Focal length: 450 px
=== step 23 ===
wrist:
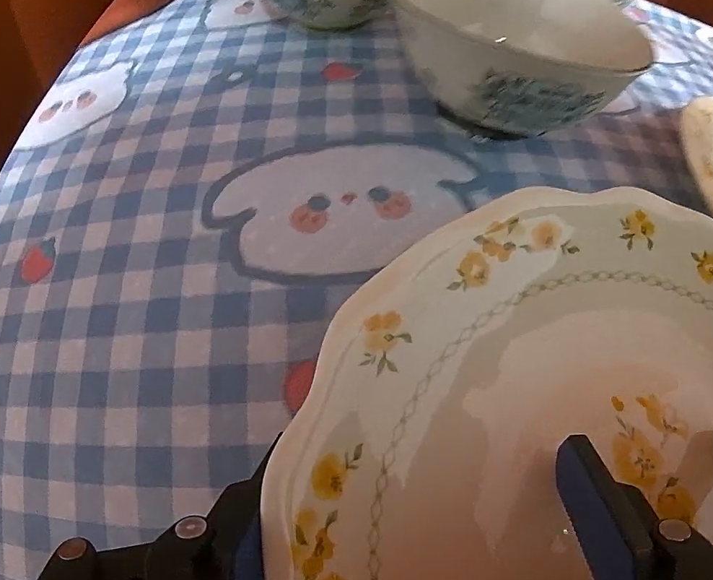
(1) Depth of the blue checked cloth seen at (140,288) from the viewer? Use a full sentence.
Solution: The blue checked cloth seen at (140,288) sits 171mm from the camera.
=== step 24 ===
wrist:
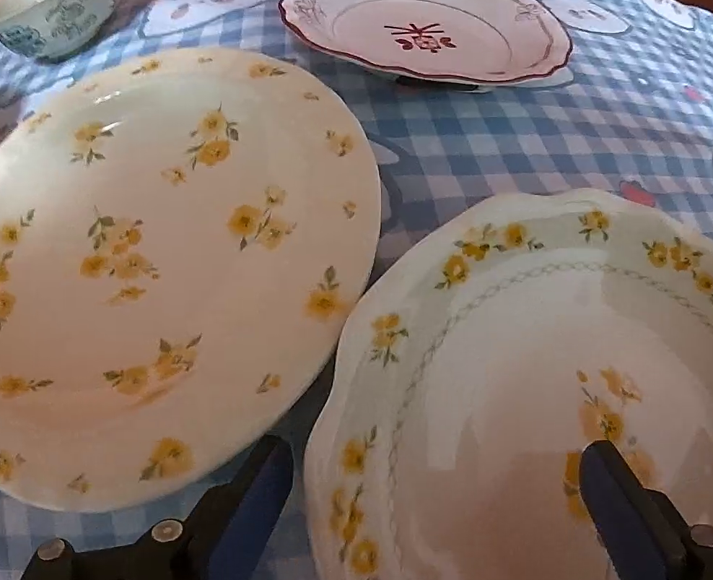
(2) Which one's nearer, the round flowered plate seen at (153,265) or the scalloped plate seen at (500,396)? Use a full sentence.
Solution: Of the round flowered plate seen at (153,265) and the scalloped plate seen at (500,396), nearest the camera position is the scalloped plate.
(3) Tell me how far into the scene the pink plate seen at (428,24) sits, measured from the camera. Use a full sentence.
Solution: The camera sees the pink plate seen at (428,24) at a depth of 262mm.
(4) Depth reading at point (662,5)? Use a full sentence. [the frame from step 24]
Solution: The range from the camera to point (662,5) is 359mm.
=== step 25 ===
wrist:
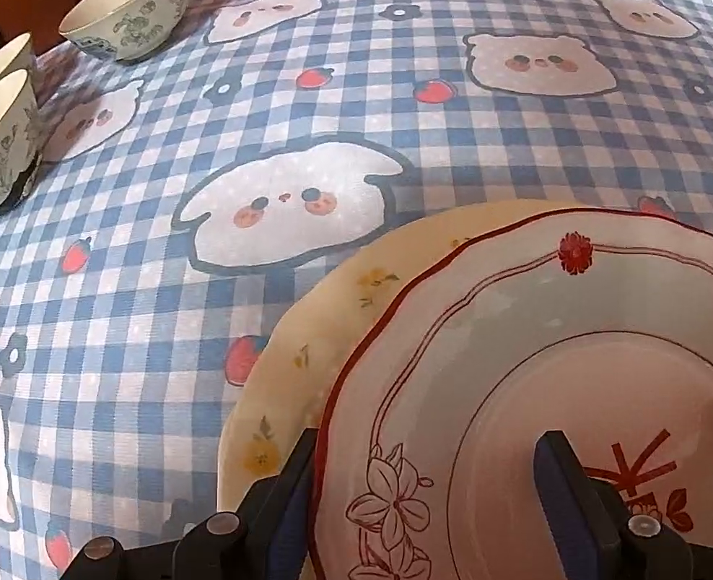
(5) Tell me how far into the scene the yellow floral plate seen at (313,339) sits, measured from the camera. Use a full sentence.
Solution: From the viewpoint of this photo, the yellow floral plate seen at (313,339) is 137mm away.
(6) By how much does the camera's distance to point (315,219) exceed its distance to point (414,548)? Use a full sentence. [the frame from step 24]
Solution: Compared with point (414,548), point (315,219) is farther from the lens by 32mm.
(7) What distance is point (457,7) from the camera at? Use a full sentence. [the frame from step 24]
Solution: The distance between the lens and point (457,7) is 274mm.
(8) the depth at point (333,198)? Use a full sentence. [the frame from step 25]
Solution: The range from the camera to point (333,198) is 216mm.
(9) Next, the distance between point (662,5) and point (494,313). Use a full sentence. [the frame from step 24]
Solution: A string stretched from point (662,5) to point (494,313) would measure 517mm.
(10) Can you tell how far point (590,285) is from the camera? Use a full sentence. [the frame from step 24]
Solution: The distance from the camera to point (590,285) is 159mm.
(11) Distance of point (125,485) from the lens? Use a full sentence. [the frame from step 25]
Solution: The camera depth at point (125,485) is 168mm.
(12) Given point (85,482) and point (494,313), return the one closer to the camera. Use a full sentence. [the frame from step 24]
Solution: Of point (85,482) and point (494,313), the lower depth value goes to point (85,482).
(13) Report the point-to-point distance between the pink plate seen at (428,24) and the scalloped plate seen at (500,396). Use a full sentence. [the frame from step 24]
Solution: The distance of the pink plate seen at (428,24) from the scalloped plate seen at (500,396) is about 249mm.
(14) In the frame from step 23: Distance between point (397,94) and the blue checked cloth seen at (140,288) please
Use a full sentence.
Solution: distance from point (397,94) to the blue checked cloth seen at (140,288) is roughly 165mm
